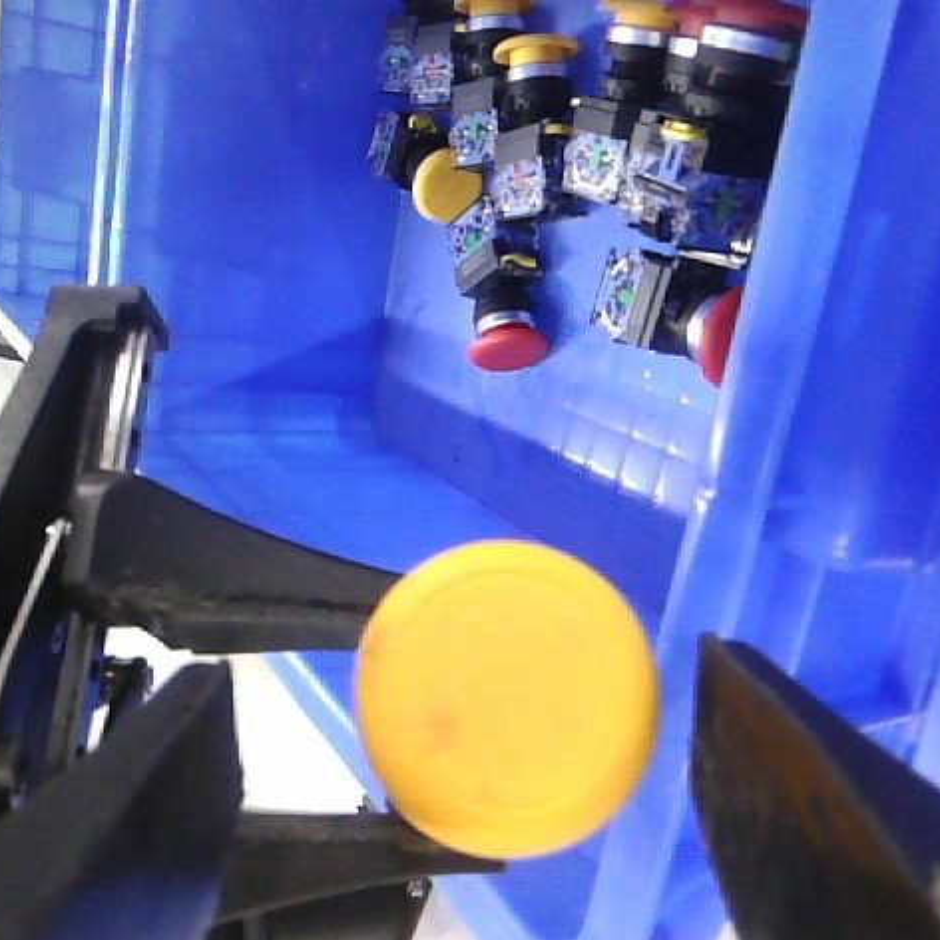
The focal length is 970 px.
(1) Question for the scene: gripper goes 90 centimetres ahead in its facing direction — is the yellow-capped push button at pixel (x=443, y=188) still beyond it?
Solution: no
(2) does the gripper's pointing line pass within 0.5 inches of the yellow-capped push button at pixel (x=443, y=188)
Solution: no
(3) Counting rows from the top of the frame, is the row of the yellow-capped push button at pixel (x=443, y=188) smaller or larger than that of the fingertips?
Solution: smaller
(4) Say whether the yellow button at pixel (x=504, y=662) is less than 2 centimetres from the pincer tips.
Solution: yes
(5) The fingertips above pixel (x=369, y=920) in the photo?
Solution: yes
